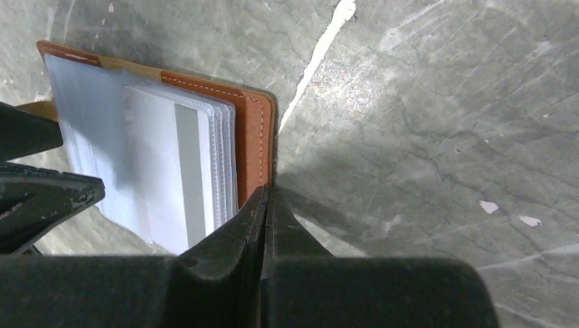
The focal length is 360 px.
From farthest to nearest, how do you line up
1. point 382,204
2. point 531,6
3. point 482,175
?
point 382,204 > point 482,175 > point 531,6

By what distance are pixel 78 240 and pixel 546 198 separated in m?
0.327

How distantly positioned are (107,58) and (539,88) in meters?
0.180

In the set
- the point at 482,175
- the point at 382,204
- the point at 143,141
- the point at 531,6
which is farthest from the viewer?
the point at 143,141

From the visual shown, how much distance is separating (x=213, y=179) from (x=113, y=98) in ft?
0.226

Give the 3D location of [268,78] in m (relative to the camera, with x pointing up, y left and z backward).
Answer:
(0.031, 0.008, -0.132)

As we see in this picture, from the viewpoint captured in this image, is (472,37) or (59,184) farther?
(59,184)

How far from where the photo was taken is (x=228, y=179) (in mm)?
152

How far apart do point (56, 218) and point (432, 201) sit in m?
0.176

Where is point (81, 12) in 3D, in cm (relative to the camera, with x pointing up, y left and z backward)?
(7.6, 10.5, -17.5)

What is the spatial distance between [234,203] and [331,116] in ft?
0.205

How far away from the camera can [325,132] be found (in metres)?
0.128

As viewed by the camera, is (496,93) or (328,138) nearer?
(496,93)

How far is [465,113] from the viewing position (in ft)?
0.332

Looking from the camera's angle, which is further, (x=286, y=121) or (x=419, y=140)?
(x=286, y=121)

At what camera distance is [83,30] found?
181mm

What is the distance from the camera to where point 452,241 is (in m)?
0.120

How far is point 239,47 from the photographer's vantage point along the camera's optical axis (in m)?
0.133

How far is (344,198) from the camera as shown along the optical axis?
5.35 inches

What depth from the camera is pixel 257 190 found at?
0.139 meters

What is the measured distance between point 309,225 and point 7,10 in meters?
0.227

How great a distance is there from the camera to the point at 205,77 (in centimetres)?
14.8

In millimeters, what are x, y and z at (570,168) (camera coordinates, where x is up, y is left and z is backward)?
(-1, -72, -94)
